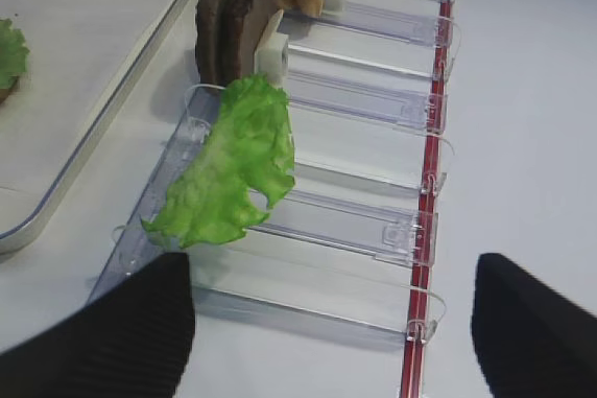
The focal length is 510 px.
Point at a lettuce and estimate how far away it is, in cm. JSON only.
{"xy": [246, 153], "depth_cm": 26.6}
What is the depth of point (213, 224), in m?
0.250
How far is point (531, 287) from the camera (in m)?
0.099
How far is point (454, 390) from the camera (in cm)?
27.7
